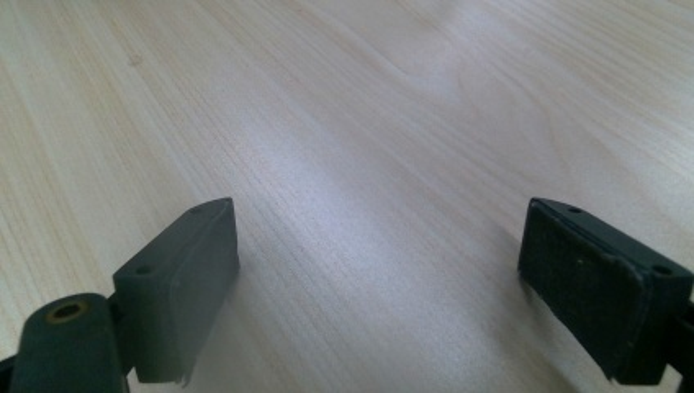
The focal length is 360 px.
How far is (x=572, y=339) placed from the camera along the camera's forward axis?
3.69 inches

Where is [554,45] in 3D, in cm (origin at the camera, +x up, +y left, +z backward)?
(6.4, -8.8, -14.9)

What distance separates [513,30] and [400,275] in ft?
0.402

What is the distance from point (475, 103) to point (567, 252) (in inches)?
3.04

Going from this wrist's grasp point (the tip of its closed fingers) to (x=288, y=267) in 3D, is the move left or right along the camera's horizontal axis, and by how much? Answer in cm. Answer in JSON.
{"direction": "left", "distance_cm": 2.6}

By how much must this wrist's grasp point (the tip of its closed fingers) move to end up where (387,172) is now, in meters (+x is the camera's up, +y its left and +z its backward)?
(0.014, -0.005, -0.007)

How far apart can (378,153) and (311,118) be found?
0.029 m

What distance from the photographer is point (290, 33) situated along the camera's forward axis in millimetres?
155

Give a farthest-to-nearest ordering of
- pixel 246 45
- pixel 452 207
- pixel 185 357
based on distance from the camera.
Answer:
pixel 246 45 → pixel 452 207 → pixel 185 357

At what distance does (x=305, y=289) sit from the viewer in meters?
0.101

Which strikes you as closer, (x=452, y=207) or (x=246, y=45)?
(x=452, y=207)

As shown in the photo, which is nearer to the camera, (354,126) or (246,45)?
(354,126)

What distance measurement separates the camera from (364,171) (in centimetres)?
12.0

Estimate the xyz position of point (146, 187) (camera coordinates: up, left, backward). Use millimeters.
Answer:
(3, 67, -118)

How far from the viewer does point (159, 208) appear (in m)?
0.114

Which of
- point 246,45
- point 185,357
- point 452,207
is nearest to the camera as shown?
point 185,357

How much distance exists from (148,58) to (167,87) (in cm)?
2.2

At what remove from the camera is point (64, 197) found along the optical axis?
0.381ft

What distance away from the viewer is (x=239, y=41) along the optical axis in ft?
0.502

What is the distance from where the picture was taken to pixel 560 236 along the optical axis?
7.4cm

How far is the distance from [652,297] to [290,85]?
125 mm

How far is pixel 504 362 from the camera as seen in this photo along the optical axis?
0.091 meters

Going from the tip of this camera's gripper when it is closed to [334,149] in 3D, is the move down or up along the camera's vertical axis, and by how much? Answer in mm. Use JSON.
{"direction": "up", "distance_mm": 23}

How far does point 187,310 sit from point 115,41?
0.474 ft

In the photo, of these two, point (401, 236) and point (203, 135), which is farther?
point (203, 135)

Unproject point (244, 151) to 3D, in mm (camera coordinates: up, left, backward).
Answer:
(16, 36, -125)

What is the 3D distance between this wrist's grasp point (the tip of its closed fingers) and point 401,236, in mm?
11
